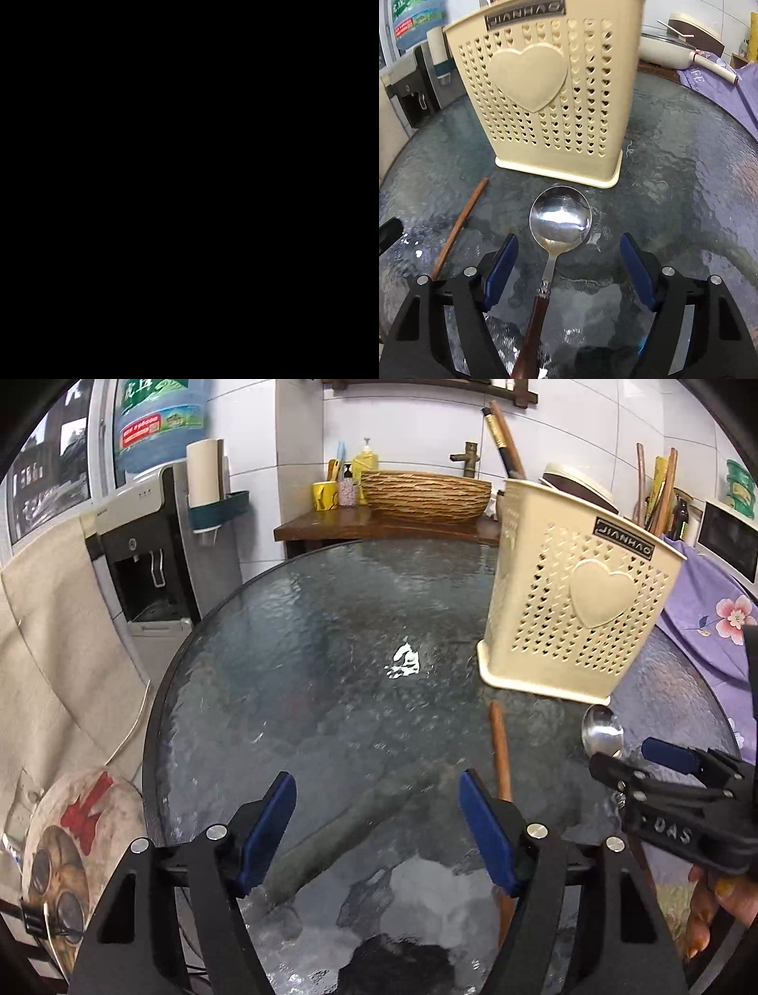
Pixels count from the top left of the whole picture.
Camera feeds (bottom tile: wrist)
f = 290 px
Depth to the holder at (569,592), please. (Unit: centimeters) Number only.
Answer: 15.1
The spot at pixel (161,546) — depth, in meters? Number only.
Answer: 0.474
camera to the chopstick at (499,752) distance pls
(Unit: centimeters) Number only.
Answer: 17.3
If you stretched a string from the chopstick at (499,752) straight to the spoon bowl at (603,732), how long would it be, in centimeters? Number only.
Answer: 8.7
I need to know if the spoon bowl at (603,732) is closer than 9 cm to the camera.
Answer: nope
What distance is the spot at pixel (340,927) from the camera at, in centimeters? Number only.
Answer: 10.5
